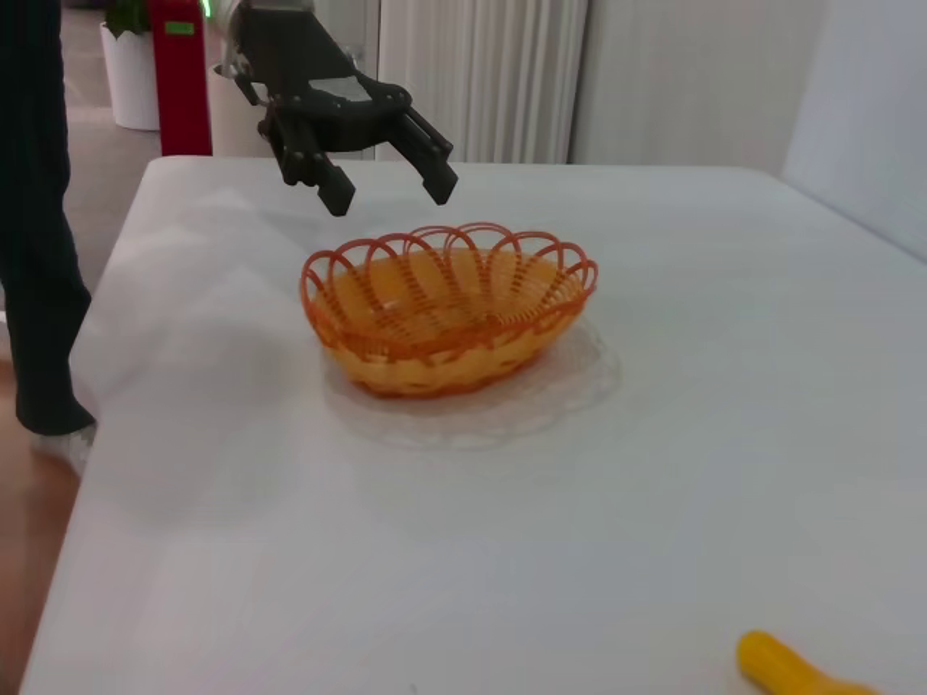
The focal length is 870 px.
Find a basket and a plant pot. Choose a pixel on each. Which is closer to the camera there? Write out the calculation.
Basket: at (432, 314), depth ≈ 50.6 cm
Plant pot: at (126, 54), depth ≈ 342.7 cm
Depths: 50.6 < 342.7
Closer: basket
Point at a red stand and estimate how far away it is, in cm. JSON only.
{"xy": [189, 49], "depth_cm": 311.2}
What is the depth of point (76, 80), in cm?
416.6
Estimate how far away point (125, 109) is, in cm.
355.4
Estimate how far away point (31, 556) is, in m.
1.326
